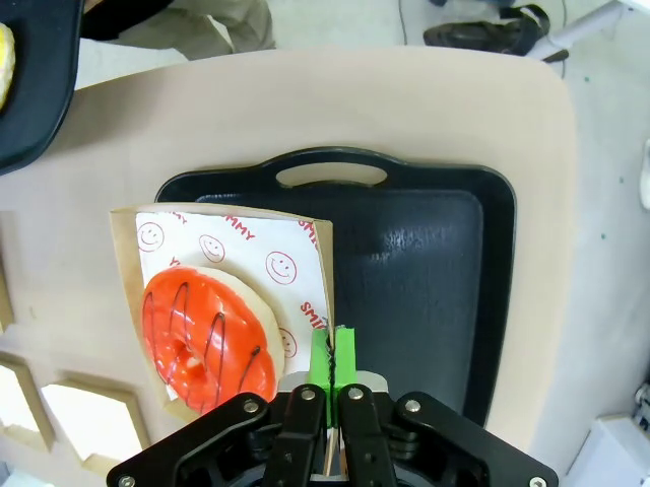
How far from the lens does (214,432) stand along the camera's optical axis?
8.5 centimetres

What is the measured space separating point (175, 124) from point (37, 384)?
401 mm

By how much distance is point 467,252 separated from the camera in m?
0.293

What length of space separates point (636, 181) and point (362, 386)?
1.576 m

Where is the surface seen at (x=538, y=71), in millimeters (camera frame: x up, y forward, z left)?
(162, 261, -190)

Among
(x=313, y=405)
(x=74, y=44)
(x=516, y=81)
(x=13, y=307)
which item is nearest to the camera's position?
(x=313, y=405)

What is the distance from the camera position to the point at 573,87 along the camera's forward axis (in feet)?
3.294

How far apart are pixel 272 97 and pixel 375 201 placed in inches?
4.70

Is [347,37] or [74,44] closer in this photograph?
[74,44]

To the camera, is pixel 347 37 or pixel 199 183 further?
pixel 347 37

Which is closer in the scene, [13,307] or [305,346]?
[305,346]

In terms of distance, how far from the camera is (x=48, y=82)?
19.8 centimetres

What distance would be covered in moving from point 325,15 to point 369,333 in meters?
1.131

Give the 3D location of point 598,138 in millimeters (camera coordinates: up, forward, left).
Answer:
(419, 1037, -1000)

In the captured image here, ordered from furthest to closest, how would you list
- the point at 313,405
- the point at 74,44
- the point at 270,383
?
the point at 74,44 > the point at 270,383 > the point at 313,405

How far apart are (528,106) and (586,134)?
1119mm

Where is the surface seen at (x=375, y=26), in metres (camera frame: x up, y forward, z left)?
(0.745, 1.047, -0.163)

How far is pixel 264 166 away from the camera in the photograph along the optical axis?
263 mm

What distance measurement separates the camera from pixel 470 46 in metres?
0.830

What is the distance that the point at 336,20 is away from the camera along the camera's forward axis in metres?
1.050

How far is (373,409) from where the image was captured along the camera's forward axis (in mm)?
94

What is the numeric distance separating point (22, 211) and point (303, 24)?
3.486 feet

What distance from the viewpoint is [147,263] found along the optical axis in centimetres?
18.4
